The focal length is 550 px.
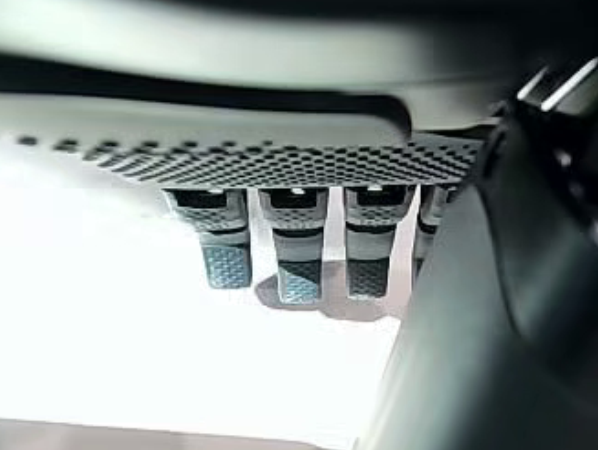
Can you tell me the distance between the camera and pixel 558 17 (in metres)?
0.056

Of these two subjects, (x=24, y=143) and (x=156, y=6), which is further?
(x=24, y=143)

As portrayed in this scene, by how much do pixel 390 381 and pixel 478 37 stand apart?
5.0cm

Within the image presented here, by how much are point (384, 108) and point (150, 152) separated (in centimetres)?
3.8

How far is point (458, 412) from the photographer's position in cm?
6.6

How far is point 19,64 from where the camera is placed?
0.066 metres

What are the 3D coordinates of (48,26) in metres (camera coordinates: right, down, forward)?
(-0.027, -0.021, 0.062)

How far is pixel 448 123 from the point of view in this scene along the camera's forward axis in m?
0.074

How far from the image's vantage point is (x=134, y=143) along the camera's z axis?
0.085m

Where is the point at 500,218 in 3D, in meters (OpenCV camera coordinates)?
(0.023, -0.001, 0.062)

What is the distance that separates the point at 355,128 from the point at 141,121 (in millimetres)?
29

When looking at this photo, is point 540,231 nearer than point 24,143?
Yes

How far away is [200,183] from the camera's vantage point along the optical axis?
10.8 cm

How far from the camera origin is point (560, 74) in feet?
0.200

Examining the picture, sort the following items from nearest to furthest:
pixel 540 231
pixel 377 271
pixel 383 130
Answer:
pixel 540 231 < pixel 383 130 < pixel 377 271

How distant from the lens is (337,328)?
0.174 metres

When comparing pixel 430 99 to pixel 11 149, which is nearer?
pixel 430 99

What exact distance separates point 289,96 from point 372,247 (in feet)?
0.268

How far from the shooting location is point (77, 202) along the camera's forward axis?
17.8cm

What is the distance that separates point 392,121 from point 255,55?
0.067ft

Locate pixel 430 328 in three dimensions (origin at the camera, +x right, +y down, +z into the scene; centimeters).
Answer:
(1.8, 1.4, 7.2)

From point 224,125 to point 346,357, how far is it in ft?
0.379

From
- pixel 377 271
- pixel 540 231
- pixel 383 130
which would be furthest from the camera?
pixel 377 271
